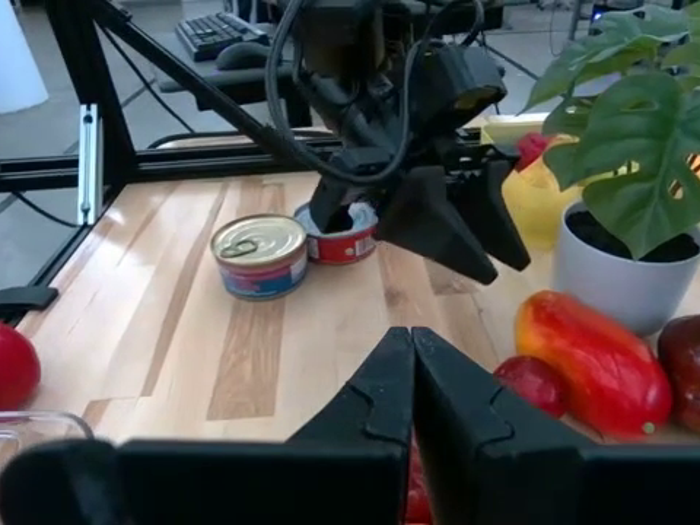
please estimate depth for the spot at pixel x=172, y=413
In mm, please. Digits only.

328

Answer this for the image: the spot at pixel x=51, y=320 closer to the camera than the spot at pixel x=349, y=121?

No

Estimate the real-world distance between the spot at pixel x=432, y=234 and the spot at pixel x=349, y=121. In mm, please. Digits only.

99

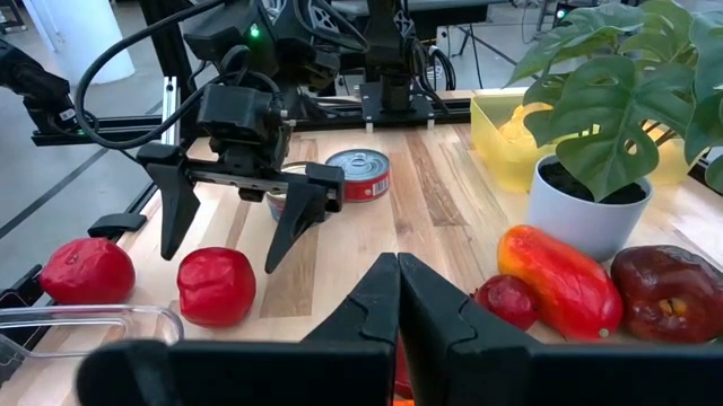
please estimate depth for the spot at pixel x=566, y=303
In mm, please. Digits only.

279

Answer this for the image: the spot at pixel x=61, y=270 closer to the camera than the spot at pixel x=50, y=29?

Yes

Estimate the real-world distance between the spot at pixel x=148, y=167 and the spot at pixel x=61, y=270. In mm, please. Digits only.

110

